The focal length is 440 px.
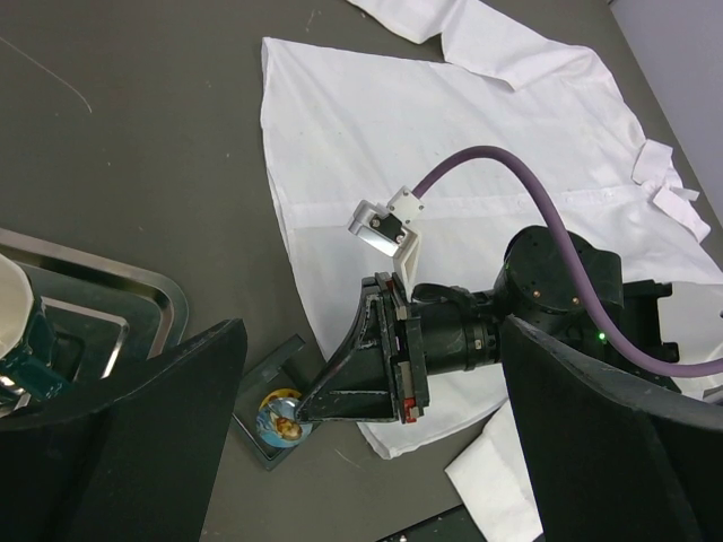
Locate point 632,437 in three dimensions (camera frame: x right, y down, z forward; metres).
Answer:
(0.044, 0.028, 0.073)

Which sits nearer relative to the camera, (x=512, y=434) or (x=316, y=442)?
(x=316, y=442)

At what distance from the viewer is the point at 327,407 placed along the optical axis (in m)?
0.332

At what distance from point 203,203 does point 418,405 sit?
269 millimetres

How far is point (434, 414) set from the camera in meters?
0.418

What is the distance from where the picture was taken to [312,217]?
1.466 feet

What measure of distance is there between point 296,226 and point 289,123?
12.2 centimetres

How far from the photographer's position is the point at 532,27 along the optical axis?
0.712m

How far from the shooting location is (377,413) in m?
0.329

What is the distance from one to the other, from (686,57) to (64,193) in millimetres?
938

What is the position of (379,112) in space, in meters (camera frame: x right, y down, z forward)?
(0.014, -0.191, 0.526)

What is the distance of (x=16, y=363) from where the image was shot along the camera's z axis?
0.235 m

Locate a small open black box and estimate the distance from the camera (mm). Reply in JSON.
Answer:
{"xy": [262, 379], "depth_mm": 350}

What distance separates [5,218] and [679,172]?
0.904m

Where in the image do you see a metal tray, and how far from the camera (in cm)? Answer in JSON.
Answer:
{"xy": [113, 282], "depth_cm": 36.1}

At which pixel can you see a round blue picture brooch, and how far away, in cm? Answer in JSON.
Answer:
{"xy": [275, 420], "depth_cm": 35.1}

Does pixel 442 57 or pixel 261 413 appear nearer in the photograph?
pixel 261 413

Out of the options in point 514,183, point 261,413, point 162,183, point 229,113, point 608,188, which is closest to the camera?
point 261,413

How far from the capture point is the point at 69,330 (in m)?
0.340

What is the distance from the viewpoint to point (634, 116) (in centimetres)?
70.5
